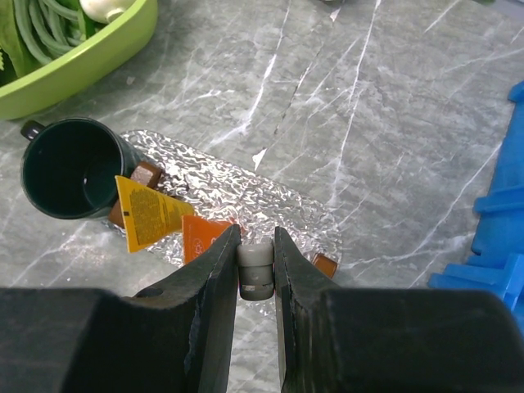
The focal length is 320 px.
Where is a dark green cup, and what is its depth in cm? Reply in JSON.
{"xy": [74, 159], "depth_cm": 31.9}
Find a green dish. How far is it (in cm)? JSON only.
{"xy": [113, 45], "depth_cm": 31.6}
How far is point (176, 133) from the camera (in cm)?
36.5
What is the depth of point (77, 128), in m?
0.286
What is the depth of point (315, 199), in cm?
35.3
